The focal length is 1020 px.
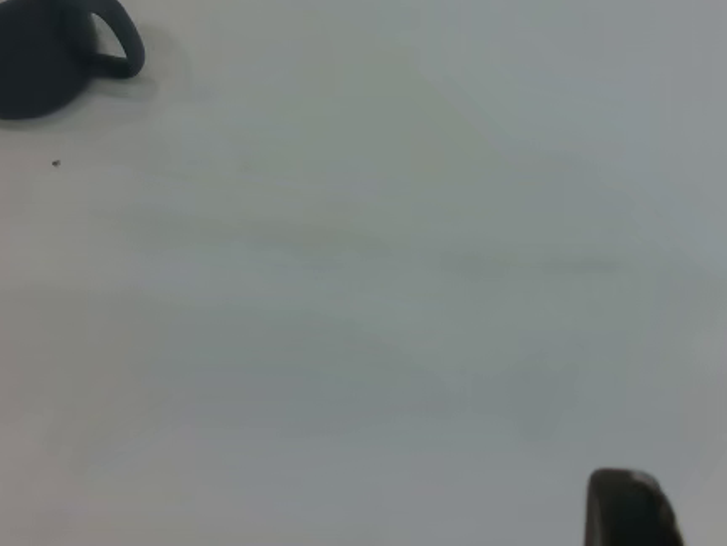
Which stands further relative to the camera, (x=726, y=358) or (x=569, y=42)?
(x=569, y=42)

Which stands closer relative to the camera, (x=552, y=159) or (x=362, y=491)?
(x=362, y=491)

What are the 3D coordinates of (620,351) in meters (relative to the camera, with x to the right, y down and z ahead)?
(0.130, 0.040, 0.516)

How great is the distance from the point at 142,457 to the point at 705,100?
377 millimetres

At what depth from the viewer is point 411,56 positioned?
2.068 ft

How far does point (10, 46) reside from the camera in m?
0.562

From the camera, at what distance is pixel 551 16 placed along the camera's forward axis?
2.111 feet

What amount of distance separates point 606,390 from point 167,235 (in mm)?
249

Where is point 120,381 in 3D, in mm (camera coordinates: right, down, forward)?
(-121, 54, 519)

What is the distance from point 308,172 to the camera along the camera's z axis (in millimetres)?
585

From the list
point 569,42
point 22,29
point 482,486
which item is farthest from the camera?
point 569,42

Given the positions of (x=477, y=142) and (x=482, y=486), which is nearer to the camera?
(x=482, y=486)

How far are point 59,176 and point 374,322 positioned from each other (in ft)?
0.669

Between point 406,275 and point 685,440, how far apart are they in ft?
0.537

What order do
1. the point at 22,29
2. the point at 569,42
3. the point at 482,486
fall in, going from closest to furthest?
1. the point at 482,486
2. the point at 22,29
3. the point at 569,42

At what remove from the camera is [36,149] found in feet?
1.973

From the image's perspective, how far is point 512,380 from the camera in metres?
0.510

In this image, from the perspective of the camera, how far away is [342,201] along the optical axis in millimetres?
574

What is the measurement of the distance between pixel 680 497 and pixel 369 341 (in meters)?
0.168

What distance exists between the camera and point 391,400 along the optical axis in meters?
0.507

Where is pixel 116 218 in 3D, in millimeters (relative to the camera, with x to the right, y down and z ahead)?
(-136, -30, 573)

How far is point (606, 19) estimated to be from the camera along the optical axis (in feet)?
2.100

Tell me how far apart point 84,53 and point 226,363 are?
0.212m
